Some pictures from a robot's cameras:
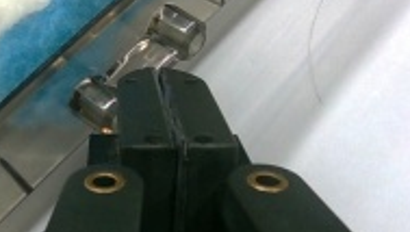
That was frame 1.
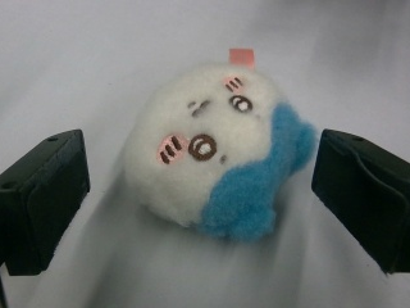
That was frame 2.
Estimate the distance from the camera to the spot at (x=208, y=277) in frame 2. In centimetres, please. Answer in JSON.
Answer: {"estimate_cm": 9.3}
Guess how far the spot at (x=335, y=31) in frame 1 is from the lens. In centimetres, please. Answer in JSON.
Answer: {"estimate_cm": 16.7}
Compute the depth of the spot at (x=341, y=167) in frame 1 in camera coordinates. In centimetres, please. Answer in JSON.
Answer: {"estimate_cm": 13.9}
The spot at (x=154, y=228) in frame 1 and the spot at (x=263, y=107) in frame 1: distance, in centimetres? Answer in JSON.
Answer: {"estimate_cm": 7.5}
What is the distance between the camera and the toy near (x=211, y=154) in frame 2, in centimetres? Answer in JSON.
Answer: {"estimate_cm": 8.1}
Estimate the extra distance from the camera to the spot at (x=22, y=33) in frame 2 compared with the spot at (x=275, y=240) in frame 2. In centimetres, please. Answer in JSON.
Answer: {"estimate_cm": 3.5}
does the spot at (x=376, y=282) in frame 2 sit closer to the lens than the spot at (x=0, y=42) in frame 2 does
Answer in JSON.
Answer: {"estimate": true}
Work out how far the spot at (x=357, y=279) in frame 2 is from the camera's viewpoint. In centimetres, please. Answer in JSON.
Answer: {"estimate_cm": 9.9}
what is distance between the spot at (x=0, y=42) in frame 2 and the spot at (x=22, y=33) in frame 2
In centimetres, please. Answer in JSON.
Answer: {"estimate_cm": 1.2}
